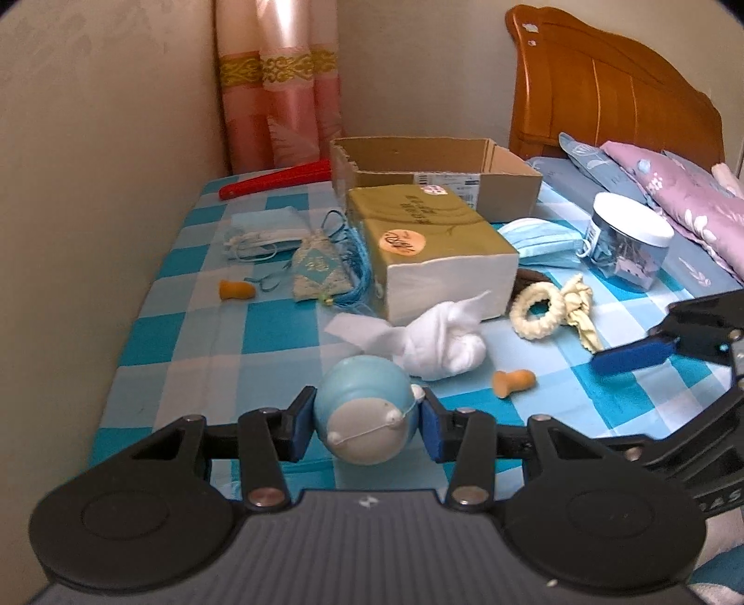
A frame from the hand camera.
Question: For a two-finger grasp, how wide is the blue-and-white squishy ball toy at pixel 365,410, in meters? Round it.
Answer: 0.04 meters

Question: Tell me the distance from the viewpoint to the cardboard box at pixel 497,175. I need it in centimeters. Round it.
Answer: 34 centimeters

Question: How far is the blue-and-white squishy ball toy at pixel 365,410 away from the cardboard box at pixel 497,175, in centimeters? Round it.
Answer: 32 centimeters

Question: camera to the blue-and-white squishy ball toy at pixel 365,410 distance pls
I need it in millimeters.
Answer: 124 millimeters

